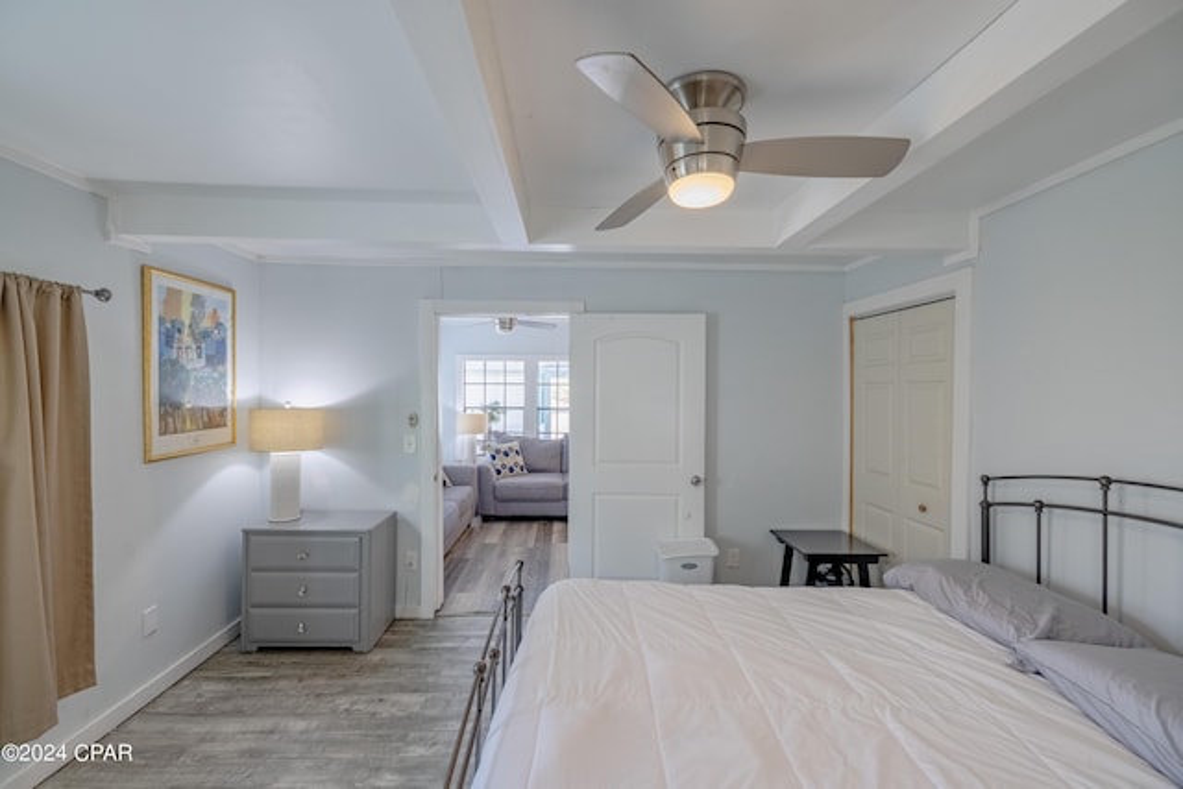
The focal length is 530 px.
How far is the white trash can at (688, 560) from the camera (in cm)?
317.5
